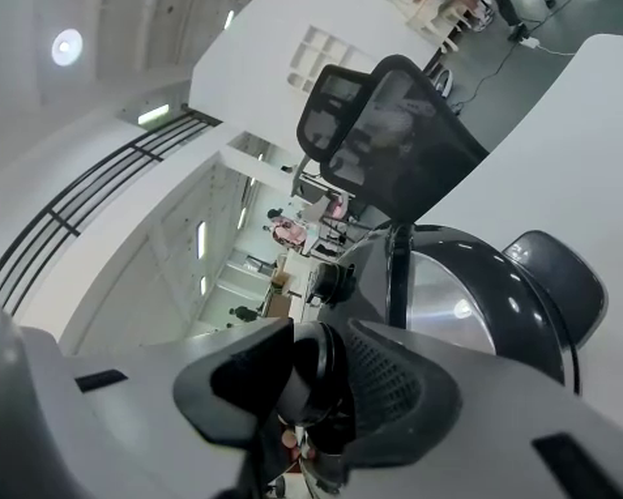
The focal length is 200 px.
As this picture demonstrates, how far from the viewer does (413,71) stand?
39.2 centimetres

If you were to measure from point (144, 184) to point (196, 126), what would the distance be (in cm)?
224.6

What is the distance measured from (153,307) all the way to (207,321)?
9.122 feet

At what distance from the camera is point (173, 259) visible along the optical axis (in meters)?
3.626

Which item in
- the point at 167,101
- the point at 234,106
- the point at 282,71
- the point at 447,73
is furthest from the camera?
the point at 167,101

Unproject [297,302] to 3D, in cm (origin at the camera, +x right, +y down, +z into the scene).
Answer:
(-19.1, 70.2, 261.1)

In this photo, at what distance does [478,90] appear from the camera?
3.881 feet

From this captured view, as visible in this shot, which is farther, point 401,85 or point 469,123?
point 469,123

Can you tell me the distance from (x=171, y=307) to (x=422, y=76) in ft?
19.150

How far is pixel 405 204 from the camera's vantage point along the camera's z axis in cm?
73.6

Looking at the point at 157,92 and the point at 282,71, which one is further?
the point at 157,92

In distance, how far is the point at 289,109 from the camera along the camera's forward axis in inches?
120.91

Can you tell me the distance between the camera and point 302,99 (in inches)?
114.48

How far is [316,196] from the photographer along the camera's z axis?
2.782m

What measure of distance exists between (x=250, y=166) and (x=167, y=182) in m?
1.387

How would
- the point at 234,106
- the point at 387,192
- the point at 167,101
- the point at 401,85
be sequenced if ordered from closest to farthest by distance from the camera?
1. the point at 401,85
2. the point at 387,192
3. the point at 234,106
4. the point at 167,101

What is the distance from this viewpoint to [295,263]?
5653mm

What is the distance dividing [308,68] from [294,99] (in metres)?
0.607

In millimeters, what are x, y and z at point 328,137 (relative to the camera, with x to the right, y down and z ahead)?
(61, -411, 657)

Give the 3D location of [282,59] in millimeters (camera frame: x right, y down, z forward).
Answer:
(-532, -3158, 2427)

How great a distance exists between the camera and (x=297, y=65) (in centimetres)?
248.1

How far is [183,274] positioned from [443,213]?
17.435 ft

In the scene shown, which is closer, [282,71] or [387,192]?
[387,192]
